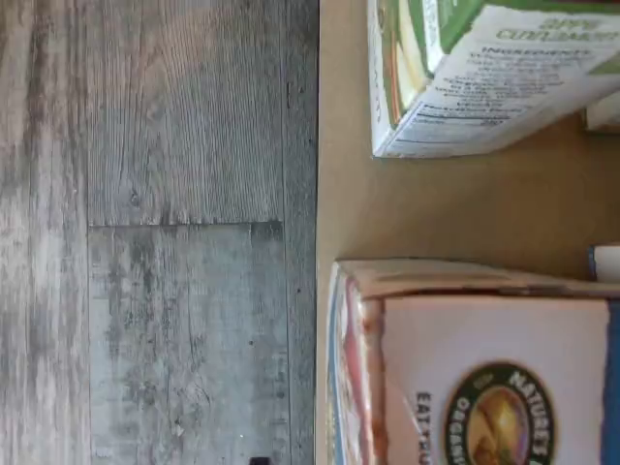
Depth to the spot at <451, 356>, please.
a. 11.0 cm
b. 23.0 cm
a. 11.0 cm
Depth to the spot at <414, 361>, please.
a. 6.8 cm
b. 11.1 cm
b. 11.1 cm
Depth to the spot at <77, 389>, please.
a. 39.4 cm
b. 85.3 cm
a. 39.4 cm
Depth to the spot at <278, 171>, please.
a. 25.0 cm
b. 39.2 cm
b. 39.2 cm
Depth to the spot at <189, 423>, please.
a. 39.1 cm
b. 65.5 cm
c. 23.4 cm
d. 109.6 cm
a. 39.1 cm
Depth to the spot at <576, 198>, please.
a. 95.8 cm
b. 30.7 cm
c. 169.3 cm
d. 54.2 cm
b. 30.7 cm
